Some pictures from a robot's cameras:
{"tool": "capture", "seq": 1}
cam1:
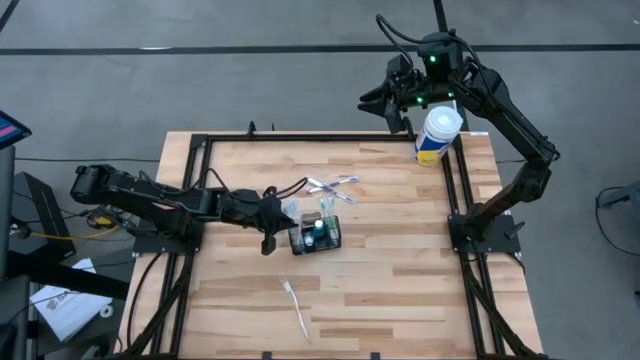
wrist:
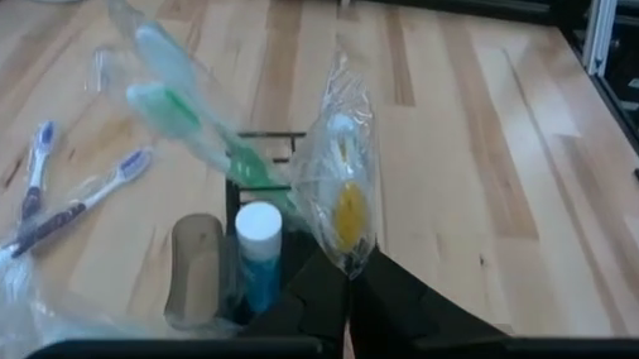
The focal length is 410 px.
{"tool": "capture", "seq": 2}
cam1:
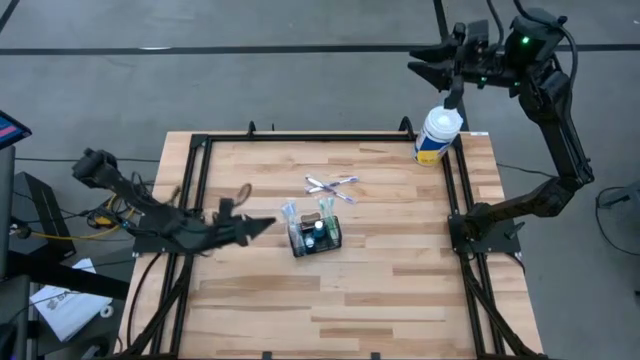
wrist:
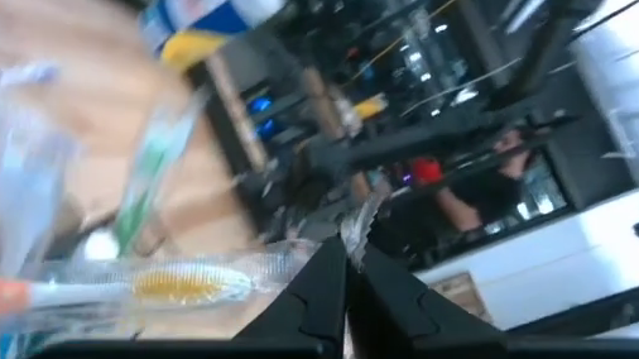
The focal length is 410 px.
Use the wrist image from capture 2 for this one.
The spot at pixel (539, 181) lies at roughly 476.9 centimetres from the camera.
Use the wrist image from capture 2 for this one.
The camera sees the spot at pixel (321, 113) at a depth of 193.0 centimetres.
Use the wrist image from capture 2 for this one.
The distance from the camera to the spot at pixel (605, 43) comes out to 397.3 centimetres.
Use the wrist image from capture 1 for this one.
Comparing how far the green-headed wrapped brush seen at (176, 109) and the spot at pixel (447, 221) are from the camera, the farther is the spot at pixel (447, 221).
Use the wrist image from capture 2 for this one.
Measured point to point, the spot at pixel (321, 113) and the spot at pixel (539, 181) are 382.3 centimetres apart.
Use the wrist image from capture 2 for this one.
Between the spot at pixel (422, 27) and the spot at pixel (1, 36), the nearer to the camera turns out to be the spot at pixel (1, 36).
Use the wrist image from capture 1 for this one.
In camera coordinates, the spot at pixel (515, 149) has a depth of 40.9 centimetres.
